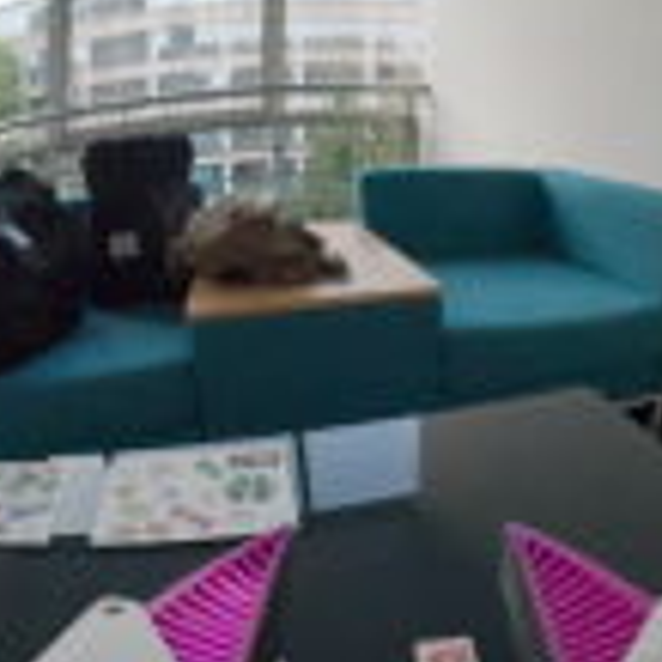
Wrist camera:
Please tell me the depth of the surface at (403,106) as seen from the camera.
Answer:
About 289.3 cm.
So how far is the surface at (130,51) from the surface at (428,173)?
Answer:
About 218.8 cm.
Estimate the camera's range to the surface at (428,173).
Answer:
About 155.7 cm.
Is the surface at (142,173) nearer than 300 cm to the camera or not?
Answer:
Yes.
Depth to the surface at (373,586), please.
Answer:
About 40.5 cm.
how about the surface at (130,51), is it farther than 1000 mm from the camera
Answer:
Yes.
